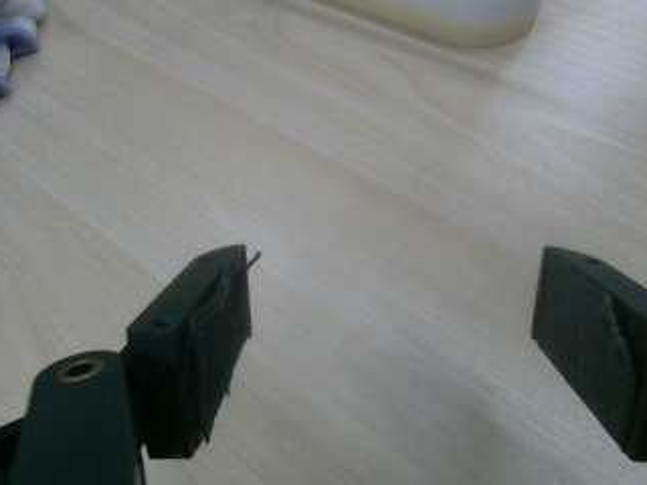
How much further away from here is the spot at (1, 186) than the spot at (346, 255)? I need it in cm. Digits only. 3.5
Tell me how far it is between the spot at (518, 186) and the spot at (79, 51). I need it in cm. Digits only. 23.4
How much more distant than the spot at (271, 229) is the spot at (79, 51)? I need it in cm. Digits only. 7.6
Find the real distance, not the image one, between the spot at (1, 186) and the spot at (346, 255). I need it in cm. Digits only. 15.1
